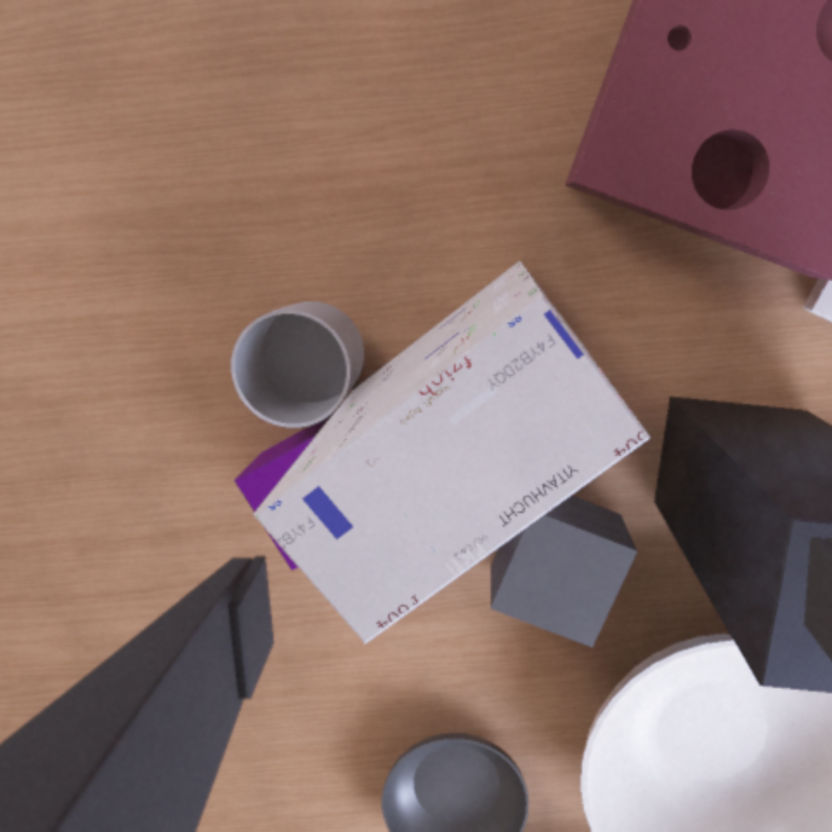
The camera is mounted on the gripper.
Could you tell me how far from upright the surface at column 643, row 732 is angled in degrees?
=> 83 degrees
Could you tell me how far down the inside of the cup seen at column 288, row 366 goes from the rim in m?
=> 0.046m
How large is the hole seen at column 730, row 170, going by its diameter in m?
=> 0.035m
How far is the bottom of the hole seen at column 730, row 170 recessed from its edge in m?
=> 0.027m
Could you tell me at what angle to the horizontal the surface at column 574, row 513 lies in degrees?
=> 90 degrees
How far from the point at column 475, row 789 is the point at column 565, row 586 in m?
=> 0.162m
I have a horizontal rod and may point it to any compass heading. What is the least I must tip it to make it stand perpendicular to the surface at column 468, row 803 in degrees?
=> 90 degrees
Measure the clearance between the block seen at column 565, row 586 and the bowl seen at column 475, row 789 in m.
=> 0.089m
